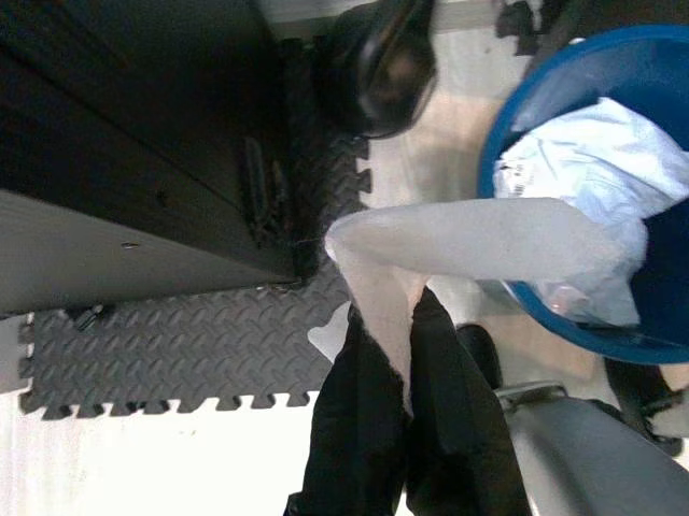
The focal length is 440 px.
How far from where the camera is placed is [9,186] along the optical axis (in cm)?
14.9

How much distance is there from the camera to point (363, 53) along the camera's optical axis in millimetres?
512

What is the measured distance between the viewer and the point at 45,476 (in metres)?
0.668

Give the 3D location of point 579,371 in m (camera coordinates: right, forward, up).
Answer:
(0.322, 0.605, -0.159)

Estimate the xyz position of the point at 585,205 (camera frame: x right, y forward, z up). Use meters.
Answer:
(0.274, 0.503, 0.060)

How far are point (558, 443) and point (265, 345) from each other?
46.0 cm

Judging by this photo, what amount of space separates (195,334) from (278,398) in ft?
0.505

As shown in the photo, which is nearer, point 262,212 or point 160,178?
point 160,178

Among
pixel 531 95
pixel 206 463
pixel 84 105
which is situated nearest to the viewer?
pixel 84 105

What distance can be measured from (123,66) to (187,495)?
62.2 centimetres

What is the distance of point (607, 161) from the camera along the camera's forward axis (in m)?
0.496

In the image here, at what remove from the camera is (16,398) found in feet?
2.247

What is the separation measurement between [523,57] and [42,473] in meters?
0.969

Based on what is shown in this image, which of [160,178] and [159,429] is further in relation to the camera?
[159,429]

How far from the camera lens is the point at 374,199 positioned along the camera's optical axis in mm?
655

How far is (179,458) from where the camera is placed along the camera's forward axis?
64.6cm

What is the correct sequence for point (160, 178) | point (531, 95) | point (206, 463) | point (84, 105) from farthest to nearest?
point (206, 463) → point (531, 95) → point (160, 178) → point (84, 105)

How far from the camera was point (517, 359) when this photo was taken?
611mm

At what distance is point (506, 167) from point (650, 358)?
0.827 feet

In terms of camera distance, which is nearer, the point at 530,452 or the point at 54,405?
the point at 530,452

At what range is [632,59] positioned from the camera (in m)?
0.429

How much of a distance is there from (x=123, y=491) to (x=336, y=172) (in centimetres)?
57.9

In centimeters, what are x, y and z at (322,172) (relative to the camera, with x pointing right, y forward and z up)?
(-3.8, 65.6, 12.7)
